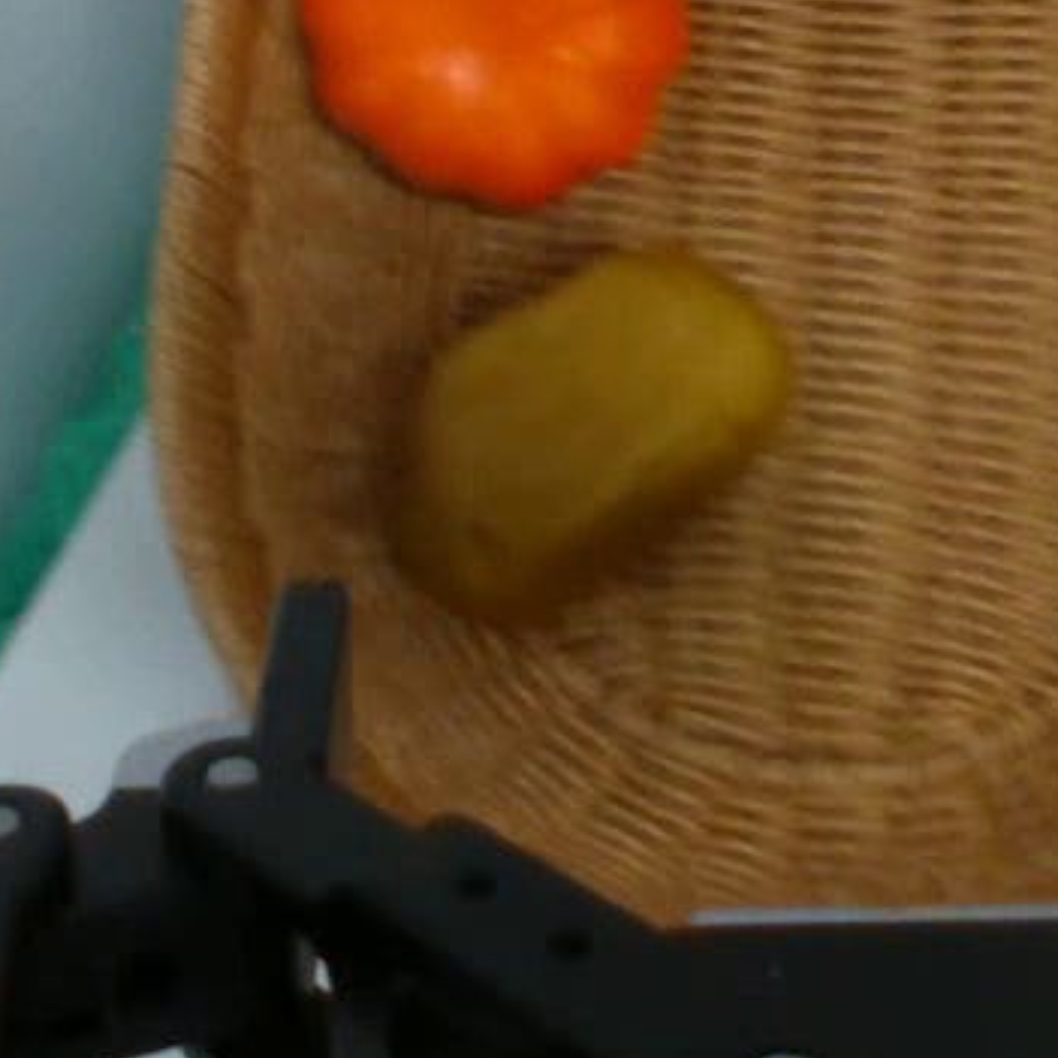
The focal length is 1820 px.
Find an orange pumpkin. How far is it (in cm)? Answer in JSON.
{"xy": [498, 4], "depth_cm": 38.0}
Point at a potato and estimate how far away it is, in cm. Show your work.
Location: (583, 432)
Opposite edges: (401, 561), (751, 298)
Size in the image = √((751 − 401)² + (561 − 298)²) = 438 px
Physical size ≈ 9.2 cm
Distance = focal length × physical size ÷ size in the image = 1820 × 9.2 ÷ 438 = 38.2 cm
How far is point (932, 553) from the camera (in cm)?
39.9
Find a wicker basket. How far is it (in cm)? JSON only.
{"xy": [993, 302], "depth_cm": 40.8}
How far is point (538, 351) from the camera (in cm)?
37.9
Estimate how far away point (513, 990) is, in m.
0.10
